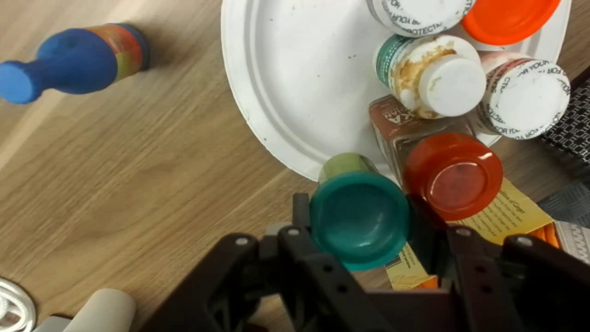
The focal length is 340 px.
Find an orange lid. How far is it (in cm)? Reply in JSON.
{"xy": [453, 174], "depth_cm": 15.7}
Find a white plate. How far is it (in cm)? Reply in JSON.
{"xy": [300, 44], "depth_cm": 23.4}
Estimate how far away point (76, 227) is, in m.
0.303
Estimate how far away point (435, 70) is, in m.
0.150
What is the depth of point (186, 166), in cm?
27.7
